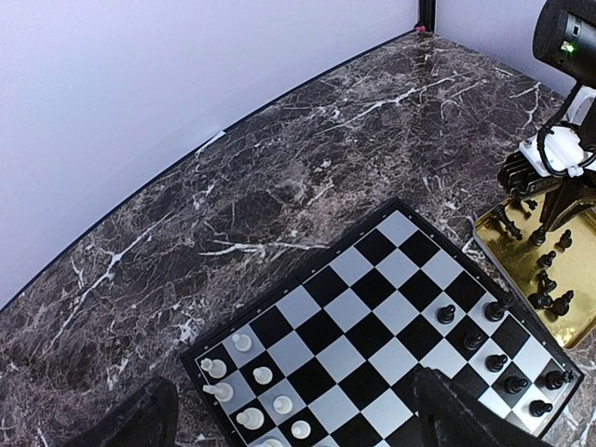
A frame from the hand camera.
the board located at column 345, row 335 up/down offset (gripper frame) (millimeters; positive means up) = -111
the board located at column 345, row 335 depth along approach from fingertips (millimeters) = 142
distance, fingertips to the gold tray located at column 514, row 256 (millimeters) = 304
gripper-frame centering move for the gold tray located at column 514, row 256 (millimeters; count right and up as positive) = (+236, -59)
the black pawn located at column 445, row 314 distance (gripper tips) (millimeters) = 206
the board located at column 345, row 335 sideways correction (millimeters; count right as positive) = +45
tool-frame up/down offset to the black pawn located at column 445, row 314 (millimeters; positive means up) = -85
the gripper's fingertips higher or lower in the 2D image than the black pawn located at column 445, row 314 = lower
